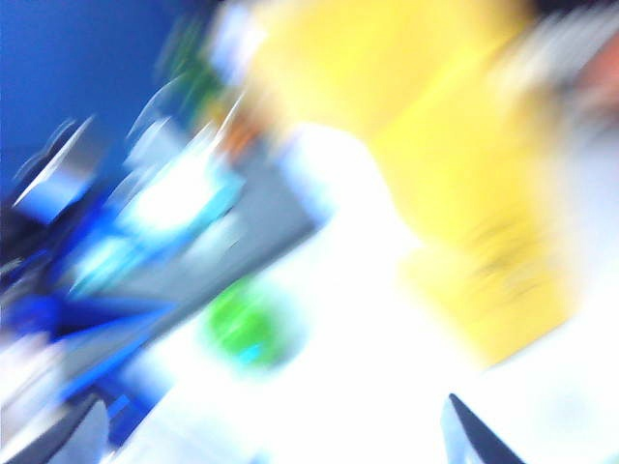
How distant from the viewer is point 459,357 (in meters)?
0.345

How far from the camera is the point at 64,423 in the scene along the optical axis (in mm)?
94

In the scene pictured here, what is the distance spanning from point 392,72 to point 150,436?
0.408 metres

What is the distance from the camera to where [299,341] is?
43.3 cm

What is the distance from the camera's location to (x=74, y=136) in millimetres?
288

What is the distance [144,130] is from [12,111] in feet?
0.677

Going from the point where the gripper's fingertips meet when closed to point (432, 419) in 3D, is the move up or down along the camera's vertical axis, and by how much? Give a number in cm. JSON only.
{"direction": "down", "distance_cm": 10.1}

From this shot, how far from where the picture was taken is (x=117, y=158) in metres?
0.805

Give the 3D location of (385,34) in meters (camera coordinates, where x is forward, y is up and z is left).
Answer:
(0.194, 0.086, -0.031)

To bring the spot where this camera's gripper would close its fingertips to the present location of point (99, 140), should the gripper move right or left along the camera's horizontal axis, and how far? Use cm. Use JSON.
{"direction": "left", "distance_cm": 14.0}

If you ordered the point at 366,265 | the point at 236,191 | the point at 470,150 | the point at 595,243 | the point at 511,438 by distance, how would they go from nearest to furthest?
the point at 511,438, the point at 470,150, the point at 595,243, the point at 366,265, the point at 236,191

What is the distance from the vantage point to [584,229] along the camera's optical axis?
38.2cm

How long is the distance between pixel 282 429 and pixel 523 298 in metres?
0.221

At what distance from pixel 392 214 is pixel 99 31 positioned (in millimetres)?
721

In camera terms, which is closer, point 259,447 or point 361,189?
point 361,189

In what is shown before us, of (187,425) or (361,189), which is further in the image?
(187,425)

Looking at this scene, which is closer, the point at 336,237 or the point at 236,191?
the point at 336,237

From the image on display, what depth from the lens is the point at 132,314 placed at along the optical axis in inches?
12.81

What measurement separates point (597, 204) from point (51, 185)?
435 millimetres

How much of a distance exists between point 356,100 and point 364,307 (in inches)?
10.36

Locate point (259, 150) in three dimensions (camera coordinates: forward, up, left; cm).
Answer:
(74.3, 13.6, 9.4)

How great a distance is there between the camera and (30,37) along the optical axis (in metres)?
0.682

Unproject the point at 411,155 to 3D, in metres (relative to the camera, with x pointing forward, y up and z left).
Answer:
(0.220, 0.038, -0.048)

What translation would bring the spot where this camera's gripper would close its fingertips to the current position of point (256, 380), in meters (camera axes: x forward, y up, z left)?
(0.326, -0.106, 0.047)

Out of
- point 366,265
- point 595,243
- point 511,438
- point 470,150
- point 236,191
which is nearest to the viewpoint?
point 511,438

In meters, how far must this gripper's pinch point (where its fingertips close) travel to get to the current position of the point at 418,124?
0.158

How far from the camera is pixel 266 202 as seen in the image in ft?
1.999
